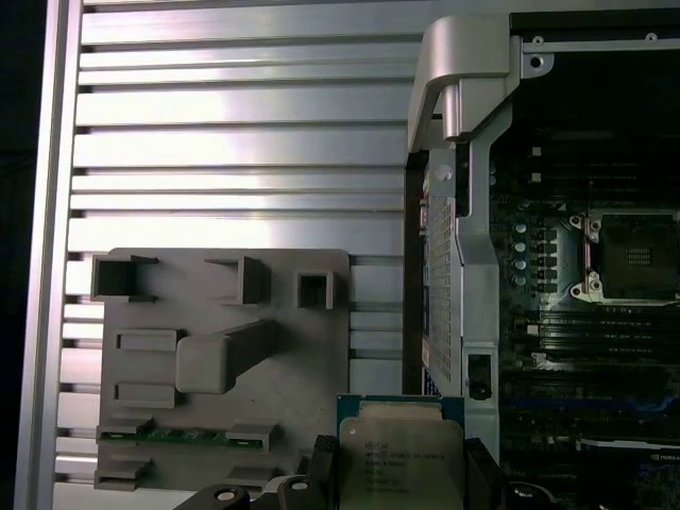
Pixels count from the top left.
<question>When you look at this picture and think about how far things are from the camera, which would you say is nearer, the cpu located at [401, 445] or the spot at pixel [124, 356]? Use a full sentence.</question>
<answer>Of the cpu located at [401, 445] and the spot at pixel [124, 356], the shallower in depth is the cpu located at [401, 445].</answer>
<question>When you look at this picture and think about how far things are from the camera, which would you say is nearer, the spot at pixel [239, 479] or the spot at pixel [461, 179]? Use a full sentence.</question>
<answer>Of the spot at pixel [239, 479] and the spot at pixel [461, 179], the shallower in depth is the spot at pixel [461, 179].</answer>
<question>When you look at this picture and think about how far things are from the camera, which would you say is nearer, the narrow green circuit strip located at [186, 434] or the spot at pixel [216, 386]? Use a full sentence.</question>
<answer>Of the narrow green circuit strip located at [186, 434] and the spot at pixel [216, 386], the shallower in depth is the spot at pixel [216, 386].</answer>
<question>When you look at this picture and think about how far things are from the camera, which would you say is nearer, the spot at pixel [96, 420] or the spot at pixel [636, 106]? Use a full sentence.</question>
<answer>Of the spot at pixel [96, 420] and the spot at pixel [636, 106], the shallower in depth is the spot at pixel [636, 106].</answer>
<question>Checking: how far is the narrow green circuit strip located at [186, 434] from the cpu located at [401, 445] (centimeters)? Use a full sentence.</question>
<answer>The direct distance between the narrow green circuit strip located at [186, 434] and the cpu located at [401, 445] works out to 27.2 cm.</answer>
